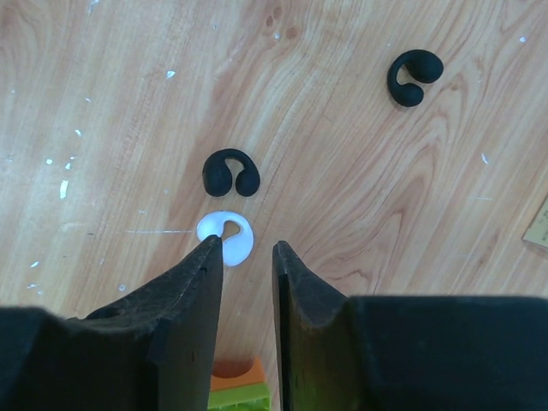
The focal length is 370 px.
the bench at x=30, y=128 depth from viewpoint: 152 millimeters
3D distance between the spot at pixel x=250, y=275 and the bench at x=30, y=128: 122 millimeters
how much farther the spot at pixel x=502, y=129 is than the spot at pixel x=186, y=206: 33 millimeters
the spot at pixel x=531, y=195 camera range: 224 millimeters
